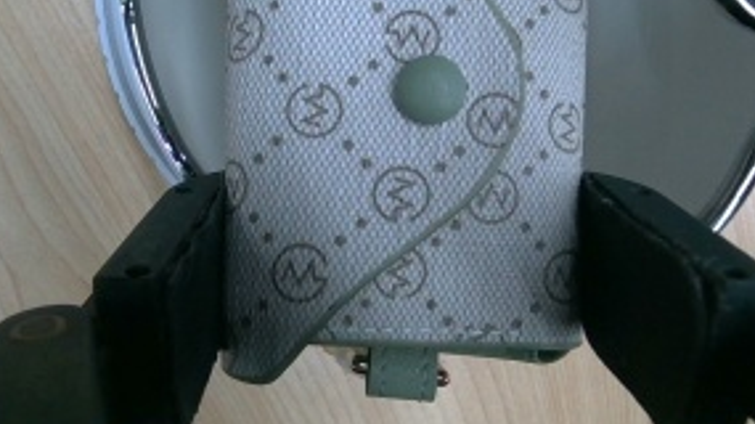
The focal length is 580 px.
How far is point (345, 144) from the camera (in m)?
0.09
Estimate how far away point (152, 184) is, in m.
0.18
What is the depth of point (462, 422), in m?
0.23
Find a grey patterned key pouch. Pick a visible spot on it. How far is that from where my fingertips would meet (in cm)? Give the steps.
Where the fingertips would meet: pixel (399, 208), depth ≈ 11.2 cm
Grey patterned key pouch: pixel (406, 11), depth ≈ 8.6 cm
Ahead = object depth - fingertip depth = 8.6 - 11.2 = -2.6 cm
Right of the fingertips ≈ -0.1 cm
Down from the fingertips ≈ -3.1 cm
Straight-line distance = √(ahead² + right² + down²) = √((-2.6)² + (-0.1)² + (-3.1)²) = 4.0 cm
